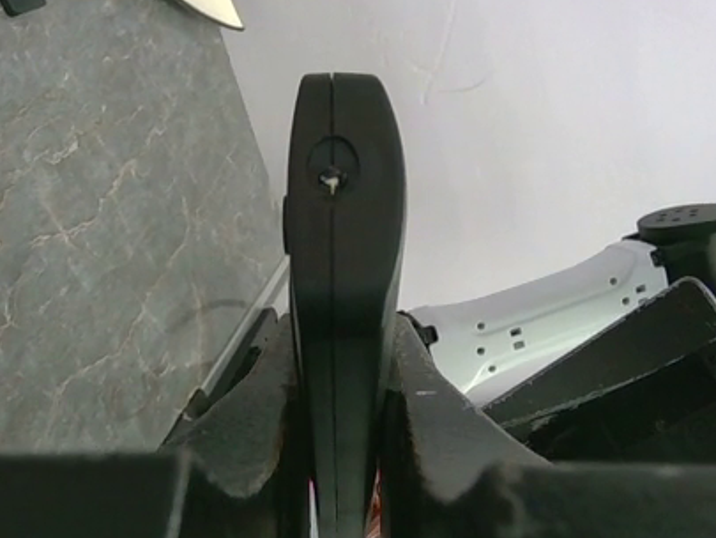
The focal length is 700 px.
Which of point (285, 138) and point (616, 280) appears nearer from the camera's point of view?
point (616, 280)

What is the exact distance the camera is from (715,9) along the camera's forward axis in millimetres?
707

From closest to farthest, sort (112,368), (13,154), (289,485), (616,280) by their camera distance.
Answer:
(289,485)
(13,154)
(112,368)
(616,280)

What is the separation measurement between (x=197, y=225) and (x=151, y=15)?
0.576 feet

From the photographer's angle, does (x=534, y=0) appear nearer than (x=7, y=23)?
No

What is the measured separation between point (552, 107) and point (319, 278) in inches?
29.13

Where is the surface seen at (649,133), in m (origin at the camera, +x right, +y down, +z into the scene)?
(0.323, -0.150, 0.758)

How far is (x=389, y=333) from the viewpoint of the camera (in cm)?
8.8

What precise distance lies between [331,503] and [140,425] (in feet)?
1.057

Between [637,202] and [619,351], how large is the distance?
63.6cm

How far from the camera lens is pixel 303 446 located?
0.314ft

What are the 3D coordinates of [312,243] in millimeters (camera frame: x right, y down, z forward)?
(-5, -3, 78)

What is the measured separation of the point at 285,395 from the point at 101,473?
0.216 ft

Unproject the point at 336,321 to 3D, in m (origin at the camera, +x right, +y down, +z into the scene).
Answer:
(-0.002, 0.006, 0.079)

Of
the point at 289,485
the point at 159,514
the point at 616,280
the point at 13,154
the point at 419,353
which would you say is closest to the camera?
the point at 159,514

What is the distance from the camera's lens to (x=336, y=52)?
0.759 m

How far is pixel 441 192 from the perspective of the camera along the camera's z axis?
805mm

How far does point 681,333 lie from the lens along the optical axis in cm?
20.1

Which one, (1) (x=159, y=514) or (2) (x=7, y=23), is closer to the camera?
(1) (x=159, y=514)

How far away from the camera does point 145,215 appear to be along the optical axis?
0.466 m

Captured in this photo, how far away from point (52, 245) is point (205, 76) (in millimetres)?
336

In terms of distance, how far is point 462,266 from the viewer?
2.739ft

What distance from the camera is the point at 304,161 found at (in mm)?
79
